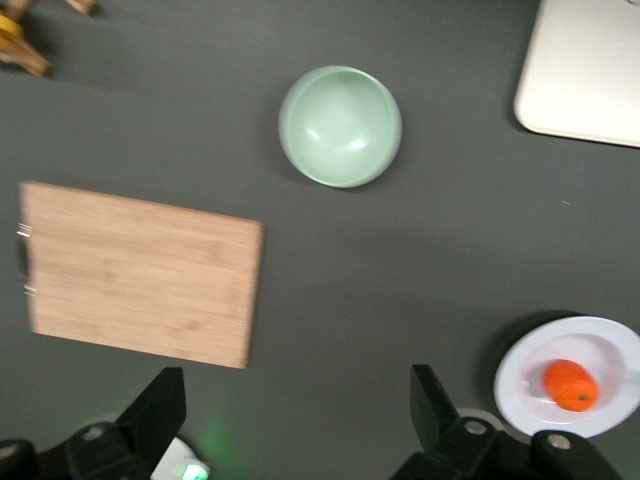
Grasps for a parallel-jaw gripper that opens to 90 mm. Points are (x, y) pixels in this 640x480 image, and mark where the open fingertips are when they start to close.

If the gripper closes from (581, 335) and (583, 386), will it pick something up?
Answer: No

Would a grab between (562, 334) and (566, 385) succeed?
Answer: No

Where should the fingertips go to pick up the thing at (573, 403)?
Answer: [[544, 400], [595, 369]]

